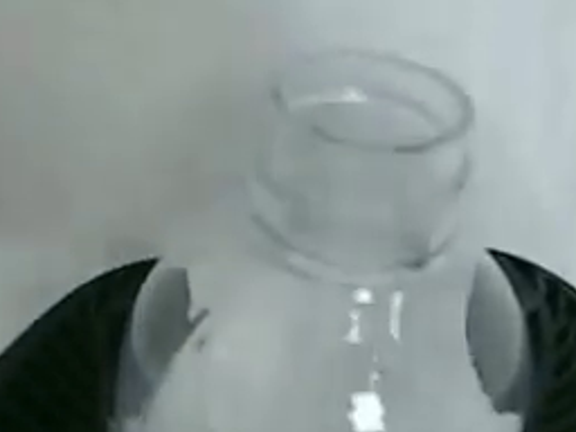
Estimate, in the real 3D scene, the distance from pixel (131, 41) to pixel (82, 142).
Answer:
1.6 centimetres
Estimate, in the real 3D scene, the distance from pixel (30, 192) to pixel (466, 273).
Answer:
6.3 centimetres
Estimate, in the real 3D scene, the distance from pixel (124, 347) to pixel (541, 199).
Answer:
6.0 centimetres
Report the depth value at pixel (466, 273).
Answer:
14.0 centimetres
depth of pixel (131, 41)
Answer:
13.6 centimetres
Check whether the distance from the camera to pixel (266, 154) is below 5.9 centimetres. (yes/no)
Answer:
no
